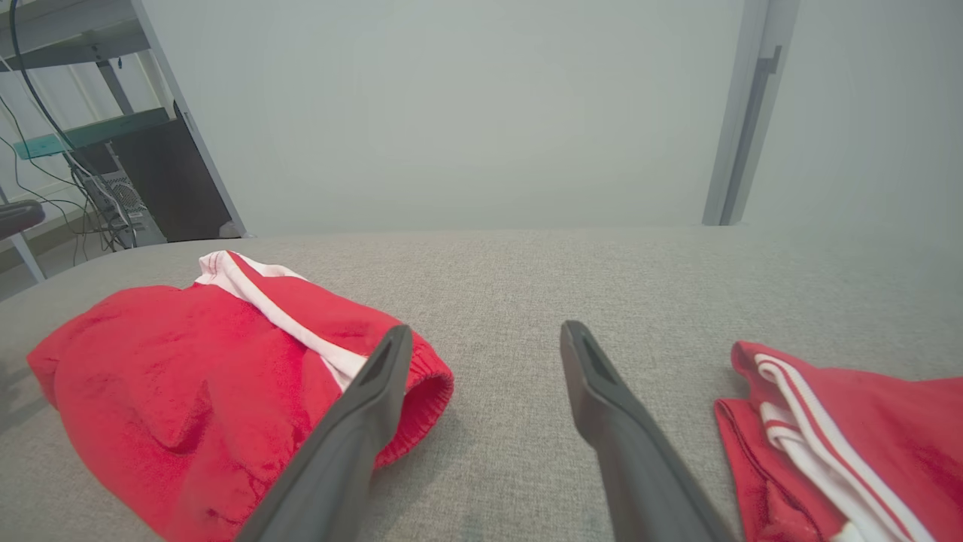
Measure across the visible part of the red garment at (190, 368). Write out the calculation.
Real size ~ 17.5 cm
Edge pixels: (103, 483), (269, 266)
Size in pixels = sqrt((269 - 103)**2 + (483 - 266)**2) = 273 px
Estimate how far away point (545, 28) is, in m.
0.524
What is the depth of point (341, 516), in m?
0.063
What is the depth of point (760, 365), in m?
0.159
